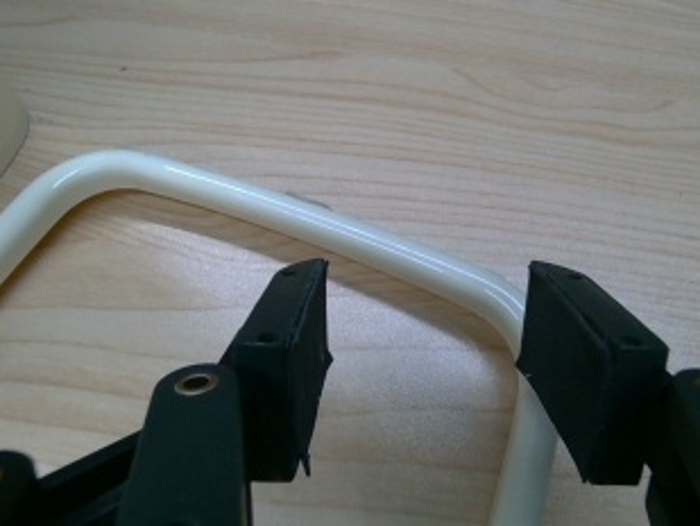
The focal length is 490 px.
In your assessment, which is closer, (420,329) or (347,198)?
(420,329)

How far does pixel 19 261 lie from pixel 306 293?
0.356 feet

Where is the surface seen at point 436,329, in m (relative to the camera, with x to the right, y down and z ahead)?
(0.024, 0.018, 0.134)

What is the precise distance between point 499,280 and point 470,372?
0.03m

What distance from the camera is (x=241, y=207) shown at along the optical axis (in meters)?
0.15

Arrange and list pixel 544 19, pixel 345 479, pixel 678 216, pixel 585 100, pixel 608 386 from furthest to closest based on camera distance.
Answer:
pixel 544 19 → pixel 585 100 → pixel 678 216 → pixel 345 479 → pixel 608 386

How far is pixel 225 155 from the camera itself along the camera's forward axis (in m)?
0.17

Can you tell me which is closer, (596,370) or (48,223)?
(596,370)

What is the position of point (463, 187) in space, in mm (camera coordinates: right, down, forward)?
(36, -24, 156)

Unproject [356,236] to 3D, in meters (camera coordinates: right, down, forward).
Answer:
(0.002, -0.007, 0.140)

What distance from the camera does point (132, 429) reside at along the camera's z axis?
0.419 ft

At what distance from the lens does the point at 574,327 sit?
0.08 meters

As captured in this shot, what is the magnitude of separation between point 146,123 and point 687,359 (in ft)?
0.61

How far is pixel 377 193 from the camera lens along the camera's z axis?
0.16 meters

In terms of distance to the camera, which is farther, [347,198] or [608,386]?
[347,198]

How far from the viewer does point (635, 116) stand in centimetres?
16.4

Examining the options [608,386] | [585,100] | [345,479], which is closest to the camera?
[608,386]

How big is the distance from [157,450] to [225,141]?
0.13 meters

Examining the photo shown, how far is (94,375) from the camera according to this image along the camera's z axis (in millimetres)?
136

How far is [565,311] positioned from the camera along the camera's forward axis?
0.08 metres

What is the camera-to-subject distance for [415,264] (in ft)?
0.44

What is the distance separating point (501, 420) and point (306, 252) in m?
0.07

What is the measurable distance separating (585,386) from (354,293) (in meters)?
0.08
